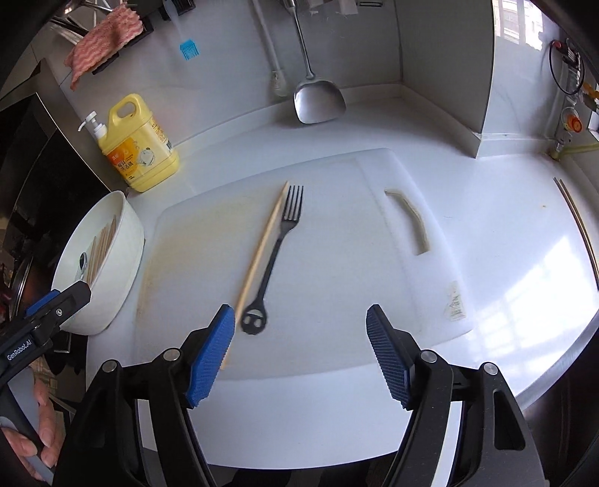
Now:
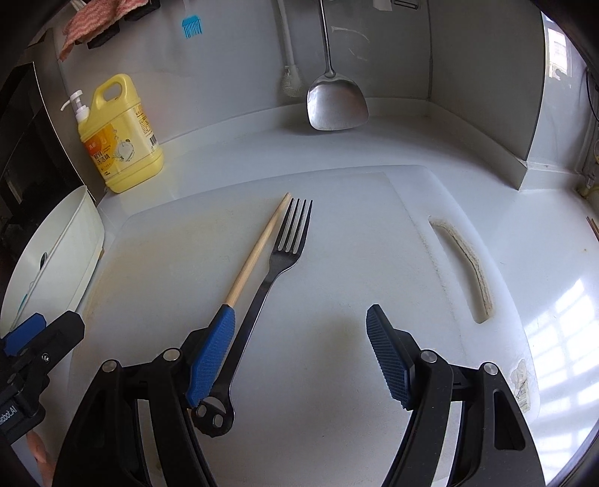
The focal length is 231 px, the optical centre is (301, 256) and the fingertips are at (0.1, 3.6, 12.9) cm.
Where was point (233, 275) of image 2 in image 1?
[257, 239]
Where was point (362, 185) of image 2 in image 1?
[339, 170]
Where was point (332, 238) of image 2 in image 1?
[318, 210]
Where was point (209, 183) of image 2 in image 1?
[225, 177]
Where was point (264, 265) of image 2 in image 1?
[276, 231]
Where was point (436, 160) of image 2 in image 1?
[401, 140]
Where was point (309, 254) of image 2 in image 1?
[304, 221]
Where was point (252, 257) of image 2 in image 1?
[267, 229]
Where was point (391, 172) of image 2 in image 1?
[360, 157]
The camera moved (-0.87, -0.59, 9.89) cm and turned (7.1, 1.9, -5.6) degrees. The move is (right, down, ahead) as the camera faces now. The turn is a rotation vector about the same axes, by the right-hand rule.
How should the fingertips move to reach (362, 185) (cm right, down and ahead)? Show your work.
Same point in image 1: (339, 170)
Lens distortion: small
Without the rotation = (339, 170) rotated by (-7.1, -1.9, 5.6) degrees = (336, 205)
Shift in x = 336 - 362 = -26 px
Pixels from centre = 336 - 301 = 35 px
Depth = (focal length * move right - pixels from centre * move ahead) / shift = (231 * (-0.87) - 35 * 9.89) / (-26) = (-200.97 - 346.15) / (-26) = -547.12 / (-26) = 21.0 cm
Right of the camera ≈ 5.9 cm
Down from the camera ≈ -6.8 cm
Offset = (right, down, depth) - fingertips = (5.9, -6.8, 21.0) - (0.1, 3.6, 12.9) = (5.8, -10.4, 8.1) cm
Would closing now pinch that exact spot? no
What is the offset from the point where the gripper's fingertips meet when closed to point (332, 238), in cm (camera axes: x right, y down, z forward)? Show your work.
Same point in image 1: (318, 210)
Lens distortion: small
Without the rotation = (318, 210) rotated by (-7.1, -1.9, 5.6) degrees = (313, 241)
Shift in x = 313 - 332 = -19 px
Pixels from centre = 313 - 301 = 12 px
Depth = (focal length * move right - pixels from centre * move ahead) / shift = (231 * (-0.87) - 12 * 9.89) / (-19) = (-200.97 - 118.68) / (-19) = -319.65 / (-19) = 16.8 cm
Right of the camera = (x - centre x) * depth / focal length = (332 - 301) * 16.8 / 231 = 2.3 cm
Down from the camera = (y - centre y) * depth / focal length = (238 - 256) * 16.8 / 231 = -1.3 cm
Offset = (right, down, depth) - fingertips = (2.3, -1.3, 16.8) - (0.1, 3.6, 12.9) = (2.2, -4.9, 3.9) cm
Would closing now pinch that exact spot? no
